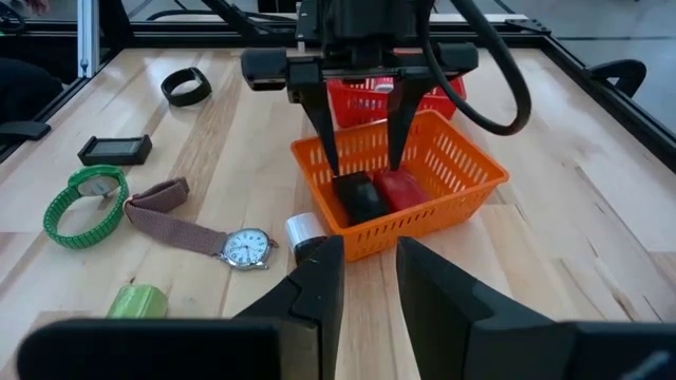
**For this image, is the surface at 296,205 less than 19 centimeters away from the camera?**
no

